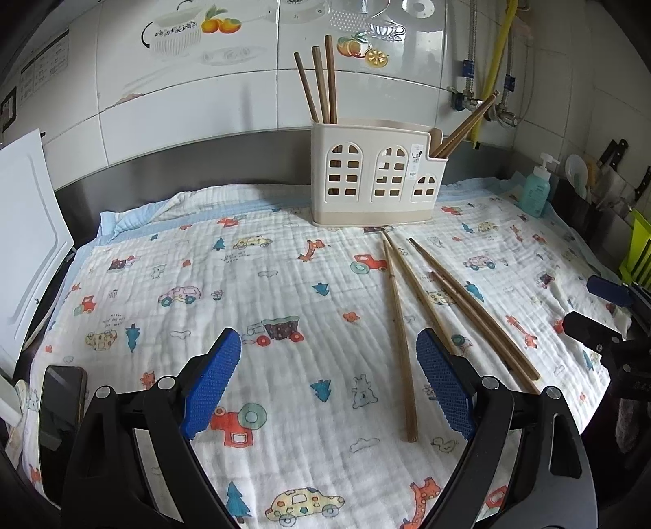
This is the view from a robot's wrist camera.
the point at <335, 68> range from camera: 334 mm
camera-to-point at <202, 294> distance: 237 mm
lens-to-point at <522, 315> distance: 226 mm
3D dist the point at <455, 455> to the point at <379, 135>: 325 mm
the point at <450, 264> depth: 287 mm
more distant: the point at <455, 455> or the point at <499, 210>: the point at <499, 210>
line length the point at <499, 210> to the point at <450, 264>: 277 mm
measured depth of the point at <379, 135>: 266 mm
